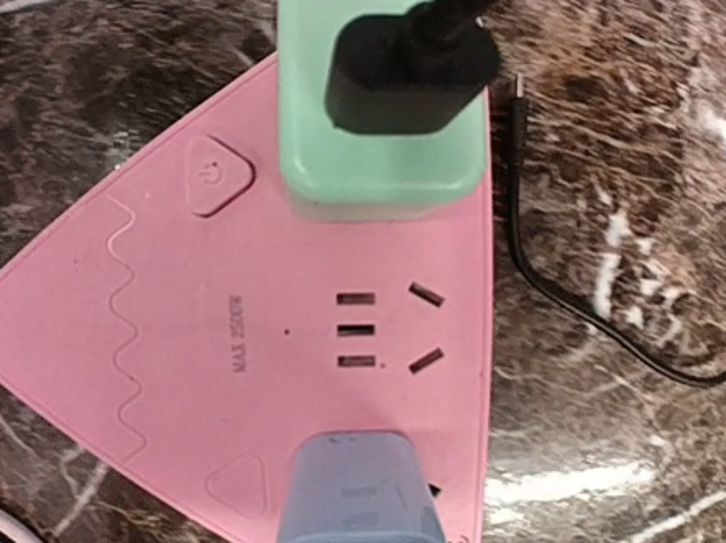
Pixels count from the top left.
Question: Depth comparison between the spot at pixel (577, 50) and the spot at pixel (357, 323): which is farther?
Answer: The spot at pixel (577, 50)

Question: what is distance of the spot at pixel (378, 279) to the camera
Answer: 4.3 inches

Question: Which one is more in the foreground, the spot at pixel (64, 143) or the spot at pixel (188, 256)?
Answer: The spot at pixel (188, 256)

Question: Say the depth of the spot at pixel (257, 107).
Answer: 4.2 inches

Question: Let me know the depth of the spot at pixel (480, 478).
Answer: 4.5 inches

